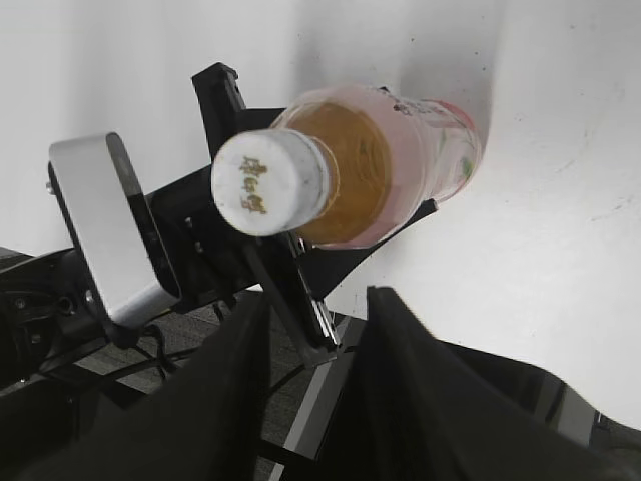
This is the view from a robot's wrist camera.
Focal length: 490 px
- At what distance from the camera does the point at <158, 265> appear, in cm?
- I'd say 18 cm.
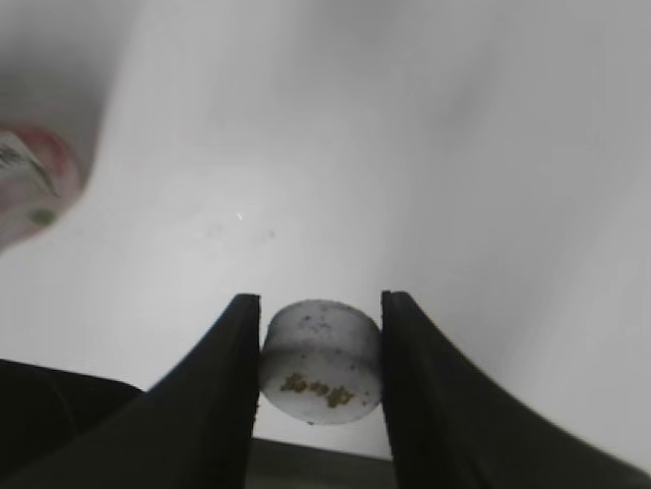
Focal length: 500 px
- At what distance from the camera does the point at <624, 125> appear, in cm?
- I'd say 29 cm.
